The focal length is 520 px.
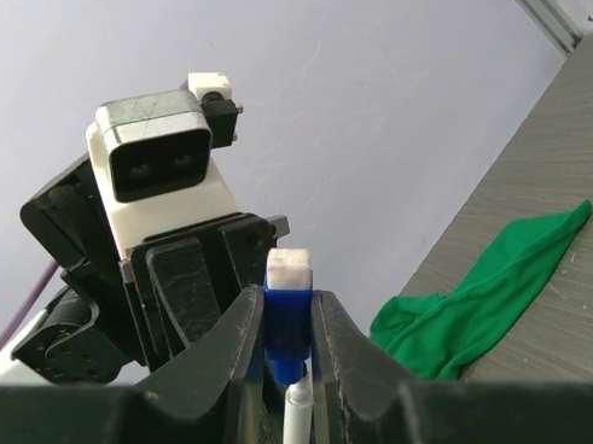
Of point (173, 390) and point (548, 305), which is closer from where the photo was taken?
point (173, 390)

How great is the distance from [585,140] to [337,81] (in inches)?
13.08

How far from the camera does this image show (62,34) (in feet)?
2.14

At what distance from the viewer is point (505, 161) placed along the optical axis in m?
0.74

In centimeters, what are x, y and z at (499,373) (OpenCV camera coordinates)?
(20.0, 14.9, 50.8)

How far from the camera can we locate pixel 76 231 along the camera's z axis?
0.944 ft

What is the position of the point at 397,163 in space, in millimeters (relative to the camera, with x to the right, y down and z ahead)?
(154, -88, 795)

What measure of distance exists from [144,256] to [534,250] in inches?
17.67

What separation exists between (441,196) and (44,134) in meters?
0.57

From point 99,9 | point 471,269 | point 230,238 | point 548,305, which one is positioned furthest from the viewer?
point 99,9

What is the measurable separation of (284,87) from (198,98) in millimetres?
512

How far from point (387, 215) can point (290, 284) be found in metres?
0.68

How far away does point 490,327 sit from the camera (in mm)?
543

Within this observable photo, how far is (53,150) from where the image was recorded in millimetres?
662

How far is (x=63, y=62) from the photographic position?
65.6 cm

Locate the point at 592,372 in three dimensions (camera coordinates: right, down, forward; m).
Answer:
(0.247, 0.125, 0.428)

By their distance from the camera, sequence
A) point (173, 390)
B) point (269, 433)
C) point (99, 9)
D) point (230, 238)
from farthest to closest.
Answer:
point (99, 9) > point (230, 238) > point (269, 433) > point (173, 390)

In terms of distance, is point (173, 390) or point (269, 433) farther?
point (269, 433)

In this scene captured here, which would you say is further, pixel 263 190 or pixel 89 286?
pixel 263 190

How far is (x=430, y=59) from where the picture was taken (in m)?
0.79

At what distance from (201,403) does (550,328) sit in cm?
50.0

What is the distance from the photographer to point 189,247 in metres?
0.22

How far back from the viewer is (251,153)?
28.79 inches
